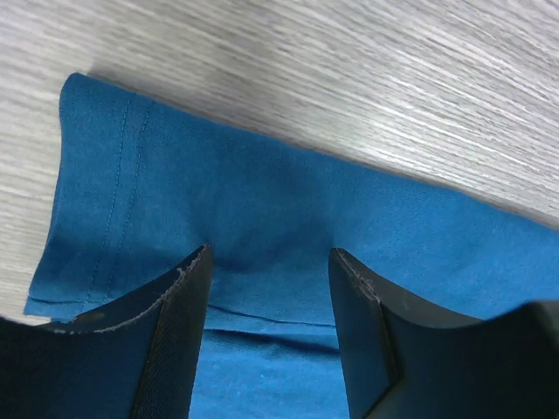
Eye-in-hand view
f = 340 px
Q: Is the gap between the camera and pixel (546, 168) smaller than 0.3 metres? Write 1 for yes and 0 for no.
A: 1
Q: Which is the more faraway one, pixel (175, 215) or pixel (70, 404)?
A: pixel (175, 215)
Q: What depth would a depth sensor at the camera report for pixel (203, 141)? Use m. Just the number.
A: 0.127
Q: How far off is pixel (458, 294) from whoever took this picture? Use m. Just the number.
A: 0.179
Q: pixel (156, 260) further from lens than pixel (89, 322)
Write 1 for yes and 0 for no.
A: 1
